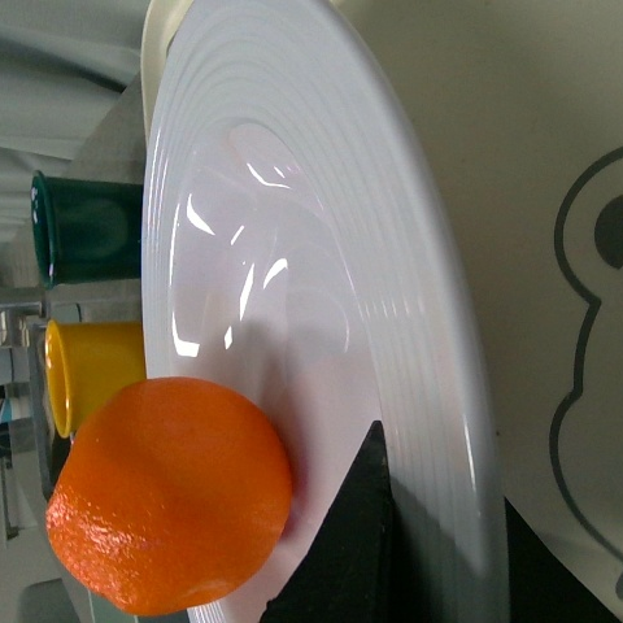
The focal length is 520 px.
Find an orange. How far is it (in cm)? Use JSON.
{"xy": [170, 512], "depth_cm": 14.2}
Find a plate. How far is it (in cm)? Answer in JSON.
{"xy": [299, 234], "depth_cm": 15.4}
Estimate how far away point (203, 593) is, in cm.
14.9
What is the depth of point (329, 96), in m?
0.081
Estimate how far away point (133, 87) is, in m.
0.375
